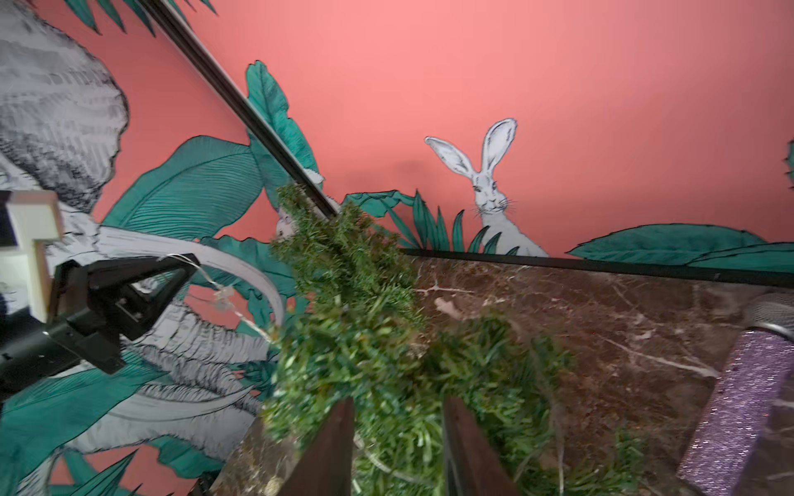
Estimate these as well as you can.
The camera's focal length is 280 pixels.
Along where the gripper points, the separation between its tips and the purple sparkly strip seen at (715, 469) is 10.0 centimetres.
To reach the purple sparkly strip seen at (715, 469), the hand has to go right.
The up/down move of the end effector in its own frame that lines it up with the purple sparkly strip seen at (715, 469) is 21.8 centimetres down.
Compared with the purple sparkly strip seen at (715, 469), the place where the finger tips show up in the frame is higher.
